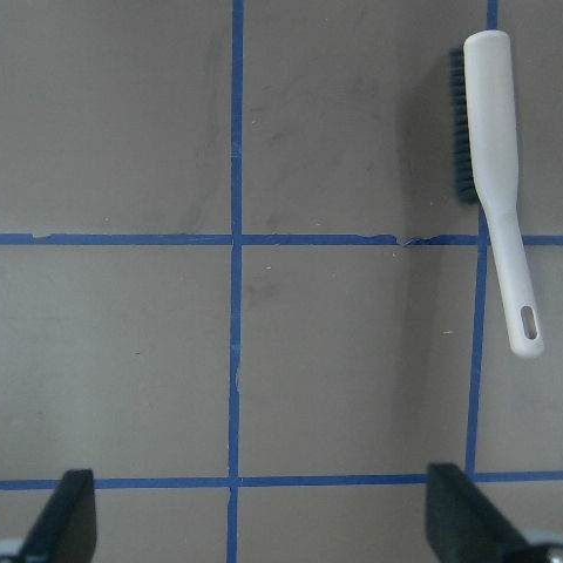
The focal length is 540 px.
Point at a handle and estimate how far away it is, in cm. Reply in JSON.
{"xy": [517, 298], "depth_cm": 45.1}
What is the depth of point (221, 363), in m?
0.527
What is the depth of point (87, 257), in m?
0.511
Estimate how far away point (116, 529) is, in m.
0.540
